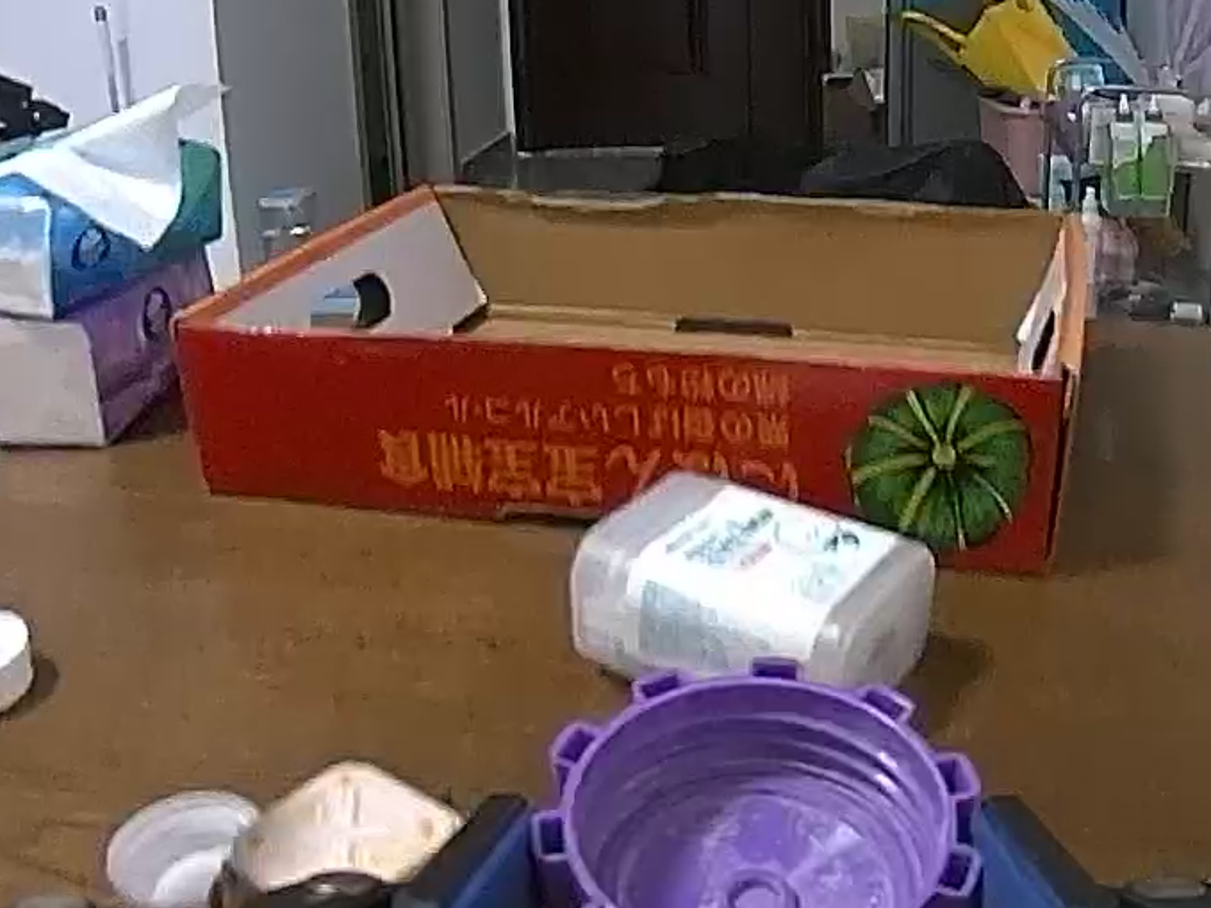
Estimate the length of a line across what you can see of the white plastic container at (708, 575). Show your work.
Real size ≈ 9.9 cm
Edge pixels: (573, 571), (933, 586)
Size in the image = √((933 - 573)² + (586 - 571)²) = 360 px
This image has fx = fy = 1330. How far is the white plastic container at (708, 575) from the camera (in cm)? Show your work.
Depth = focal length × real size / size in the image = 1330 × 9.9 / 360 = 36.6 cm
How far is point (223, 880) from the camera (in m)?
0.267
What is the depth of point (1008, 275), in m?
0.615
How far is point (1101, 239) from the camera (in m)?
2.025
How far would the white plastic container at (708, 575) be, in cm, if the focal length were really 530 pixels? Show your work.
Depth = focal length × real size / size in the image = 530 × 9.9 / 360 = 14.6 cm
